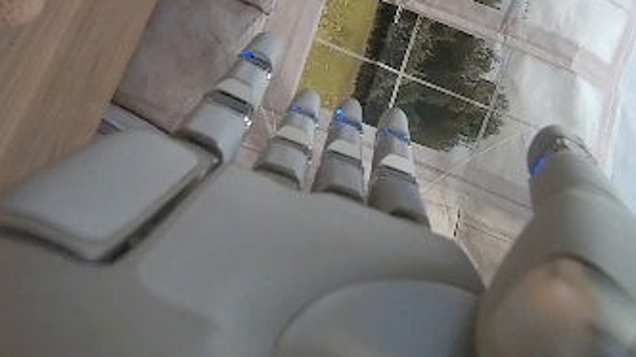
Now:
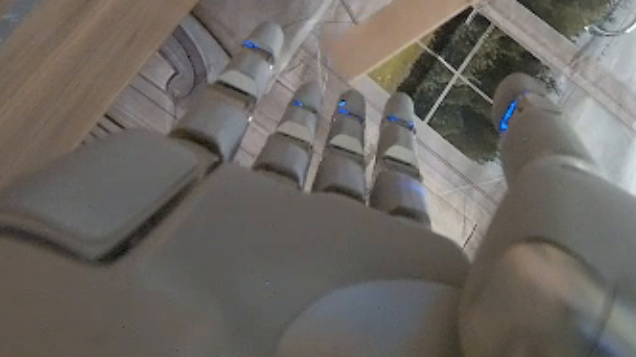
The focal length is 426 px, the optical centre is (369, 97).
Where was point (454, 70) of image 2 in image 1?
[397, 70]
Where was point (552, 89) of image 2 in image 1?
[492, 58]
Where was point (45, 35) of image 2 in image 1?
out of view
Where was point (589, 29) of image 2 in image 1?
out of view
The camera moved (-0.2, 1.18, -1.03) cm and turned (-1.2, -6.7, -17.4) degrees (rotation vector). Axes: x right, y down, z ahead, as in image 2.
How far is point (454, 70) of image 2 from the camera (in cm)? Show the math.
Match in image 1: (397, 70)
Lens distortion: small
Without the rotation = (397, 70) rotated by (1.2, 6.7, 17.4) degrees = (455, 78)
Parallax in y = 78 - 70 = 8 px, too small to triangulate
Depth by eye ≈ 57.4 cm
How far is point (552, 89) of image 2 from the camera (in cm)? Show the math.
Match in image 1: (492, 58)
Lens distortion: small
Without the rotation = (492, 58) rotated by (1.2, 6.7, 17.4) degrees = (555, 95)
Parallax in y = 95 - 89 = 6 px, too small to triangulate
Depth by eye ≈ 55.9 cm
